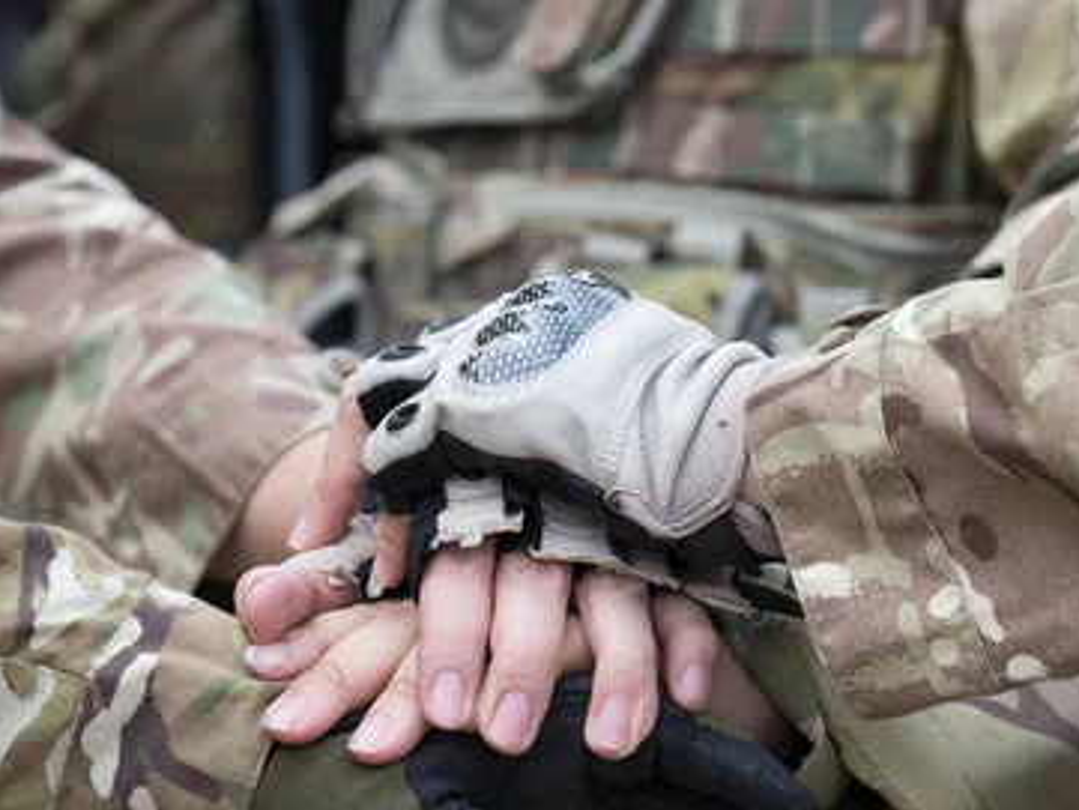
depth of the spot at pixel (653, 70) relative to the spot at pixel (697, 473), how much more
Answer: 294 millimetres more distance.
Calculate the distance from the white and grey glove at pixel (575, 416) to the tactical glove at pixel (506, 805).
Answer: Approximately 118 millimetres.
How far would I have to move to get from the spot at pixel (697, 473) to the spot at pixel (847, 144) in a straight line?
Answer: 289 millimetres or so.
Compute the depth of the spot at pixel (847, 144) in camera coordinates.
Answer: That's 1166 millimetres.
what is distance of the white and grey glove at pixel (575, 416) to the camera
Answer: I'd say 908 millimetres.
